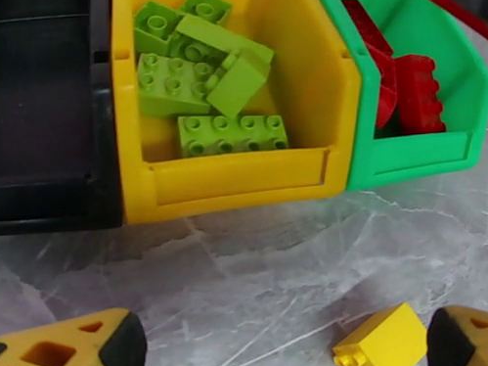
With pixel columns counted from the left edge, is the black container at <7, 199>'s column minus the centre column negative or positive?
negative
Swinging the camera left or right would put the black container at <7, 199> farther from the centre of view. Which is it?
right
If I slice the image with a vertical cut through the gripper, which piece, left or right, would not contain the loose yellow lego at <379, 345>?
left
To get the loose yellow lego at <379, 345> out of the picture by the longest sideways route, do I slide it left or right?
left
